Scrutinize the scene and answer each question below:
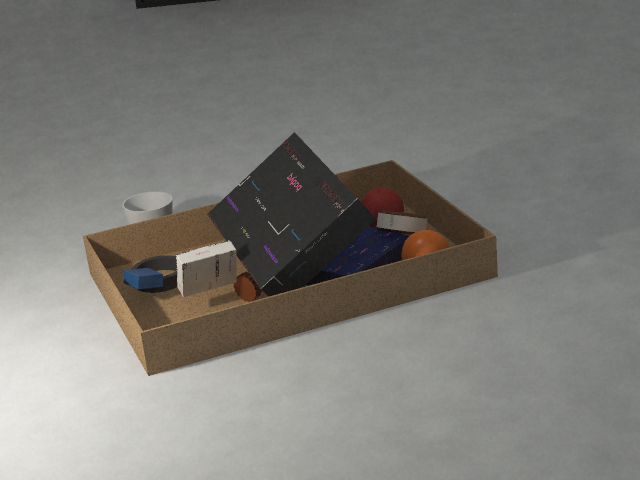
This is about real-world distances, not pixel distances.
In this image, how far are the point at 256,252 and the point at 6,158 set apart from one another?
1007mm

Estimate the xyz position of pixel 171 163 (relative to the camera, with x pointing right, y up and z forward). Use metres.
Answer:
(-0.317, 0.163, 2.727)

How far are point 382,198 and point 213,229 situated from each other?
316mm

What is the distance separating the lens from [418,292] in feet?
6.779

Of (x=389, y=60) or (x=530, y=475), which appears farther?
(x=389, y=60)

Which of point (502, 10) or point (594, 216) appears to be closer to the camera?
point (594, 216)

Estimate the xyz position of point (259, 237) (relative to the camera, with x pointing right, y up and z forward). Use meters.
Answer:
(-0.099, 0.004, 2.087)

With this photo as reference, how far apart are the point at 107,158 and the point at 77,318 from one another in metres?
0.736

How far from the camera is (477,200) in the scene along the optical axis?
2401 mm

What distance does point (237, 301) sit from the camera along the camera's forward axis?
2119mm

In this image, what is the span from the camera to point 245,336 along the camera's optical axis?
1.973 metres

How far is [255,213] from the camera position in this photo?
2.134m

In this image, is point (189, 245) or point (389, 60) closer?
point (189, 245)

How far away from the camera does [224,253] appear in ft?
6.737

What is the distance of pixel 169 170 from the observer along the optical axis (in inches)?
105.96

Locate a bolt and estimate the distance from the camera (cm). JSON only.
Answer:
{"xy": [246, 287], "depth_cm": 210.1}

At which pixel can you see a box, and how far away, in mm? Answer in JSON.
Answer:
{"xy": [206, 268], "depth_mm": 2056}

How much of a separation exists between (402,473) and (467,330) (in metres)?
0.375

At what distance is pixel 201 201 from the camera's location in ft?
8.282
